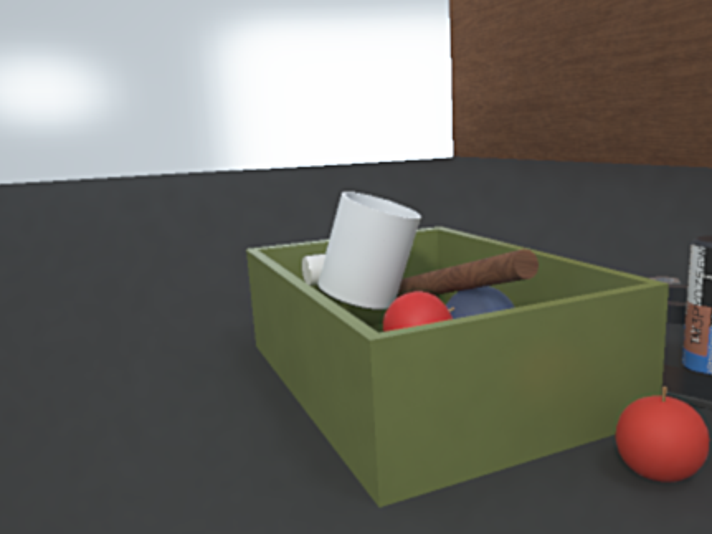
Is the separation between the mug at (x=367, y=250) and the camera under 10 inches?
nope

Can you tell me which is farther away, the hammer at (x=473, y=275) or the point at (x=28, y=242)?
the point at (x=28, y=242)

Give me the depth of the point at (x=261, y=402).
23.7 inches

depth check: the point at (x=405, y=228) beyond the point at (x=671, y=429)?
yep

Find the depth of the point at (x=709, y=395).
20.7 inches

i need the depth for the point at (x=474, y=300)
22.5 inches

